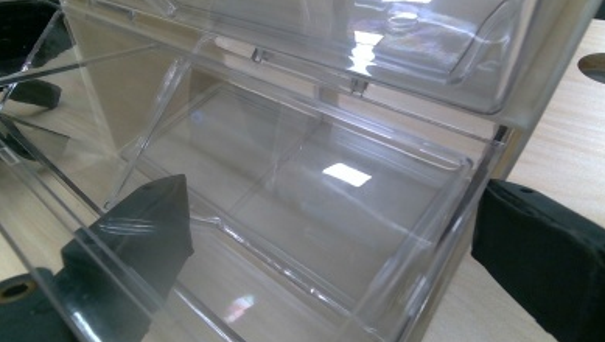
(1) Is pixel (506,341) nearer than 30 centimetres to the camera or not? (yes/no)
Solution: yes
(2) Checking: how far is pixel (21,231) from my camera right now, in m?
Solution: I'd say 0.26 metres.
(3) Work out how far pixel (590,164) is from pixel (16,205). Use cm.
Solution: 44 centimetres
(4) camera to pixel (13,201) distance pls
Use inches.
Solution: The depth is 11 inches.
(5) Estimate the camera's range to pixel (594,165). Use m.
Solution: Estimated at 0.23 metres.
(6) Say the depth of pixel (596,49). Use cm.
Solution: It's about 31 centimetres away.
